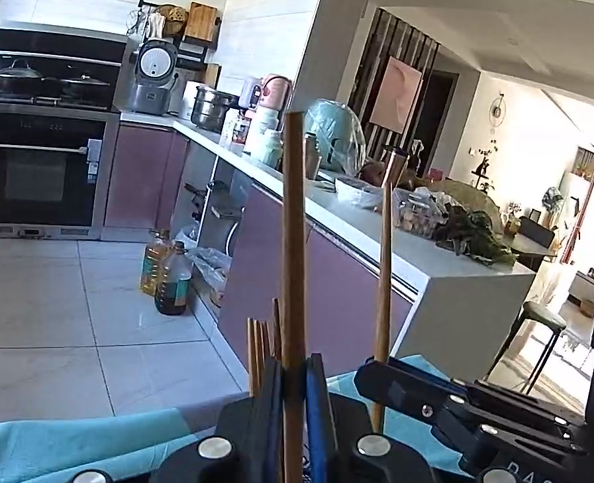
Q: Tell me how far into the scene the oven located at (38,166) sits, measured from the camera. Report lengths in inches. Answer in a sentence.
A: The oven located at (38,166) is at a depth of 77.5 inches.
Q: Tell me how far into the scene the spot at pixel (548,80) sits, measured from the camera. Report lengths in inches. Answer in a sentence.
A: The spot at pixel (548,80) is at a depth of 135.0 inches.
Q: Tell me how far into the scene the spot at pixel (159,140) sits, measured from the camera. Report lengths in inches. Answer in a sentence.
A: The spot at pixel (159,140) is at a depth of 90.2 inches.
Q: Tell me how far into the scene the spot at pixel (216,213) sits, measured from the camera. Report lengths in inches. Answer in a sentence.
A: The spot at pixel (216,213) is at a depth of 72.3 inches.
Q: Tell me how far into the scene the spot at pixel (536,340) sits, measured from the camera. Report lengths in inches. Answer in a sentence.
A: The spot at pixel (536,340) is at a depth of 119.0 inches.
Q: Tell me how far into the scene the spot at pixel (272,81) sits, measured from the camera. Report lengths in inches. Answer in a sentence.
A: The spot at pixel (272,81) is at a depth of 69.8 inches.
